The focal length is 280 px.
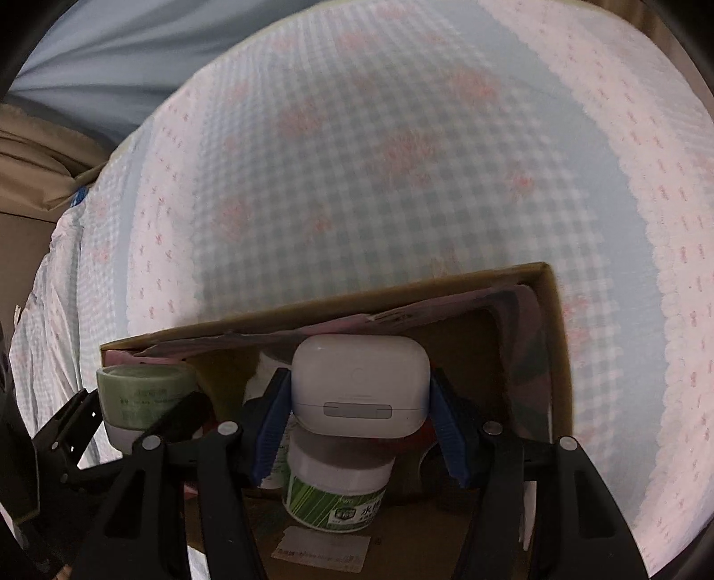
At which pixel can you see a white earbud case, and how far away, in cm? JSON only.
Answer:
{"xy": [362, 384], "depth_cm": 10.2}

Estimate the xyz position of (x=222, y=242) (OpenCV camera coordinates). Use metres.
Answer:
(-0.125, -0.056, 0.233)

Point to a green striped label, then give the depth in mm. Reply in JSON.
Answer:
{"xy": [335, 500], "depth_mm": 122}

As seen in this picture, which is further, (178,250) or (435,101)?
(178,250)

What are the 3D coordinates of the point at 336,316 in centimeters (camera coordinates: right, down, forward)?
(-0.7, 0.6, 10.3)

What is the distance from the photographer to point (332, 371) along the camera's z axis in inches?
4.10

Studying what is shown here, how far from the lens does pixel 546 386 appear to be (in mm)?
81

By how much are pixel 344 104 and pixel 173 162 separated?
0.829 ft

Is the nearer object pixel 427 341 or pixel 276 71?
pixel 427 341

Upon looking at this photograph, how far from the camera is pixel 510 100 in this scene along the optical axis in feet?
0.532

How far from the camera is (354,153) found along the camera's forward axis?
20.1cm

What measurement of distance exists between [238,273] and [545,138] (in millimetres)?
287

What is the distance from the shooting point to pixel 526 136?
0.159 m

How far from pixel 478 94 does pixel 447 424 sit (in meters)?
0.251

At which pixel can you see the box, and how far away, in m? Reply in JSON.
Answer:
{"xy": [554, 339], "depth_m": 0.074}

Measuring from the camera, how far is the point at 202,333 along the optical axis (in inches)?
4.75

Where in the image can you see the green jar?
(143, 397)

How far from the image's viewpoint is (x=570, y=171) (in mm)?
148

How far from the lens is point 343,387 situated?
102 millimetres

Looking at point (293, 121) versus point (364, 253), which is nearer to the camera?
point (364, 253)

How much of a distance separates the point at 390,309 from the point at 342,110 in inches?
8.29
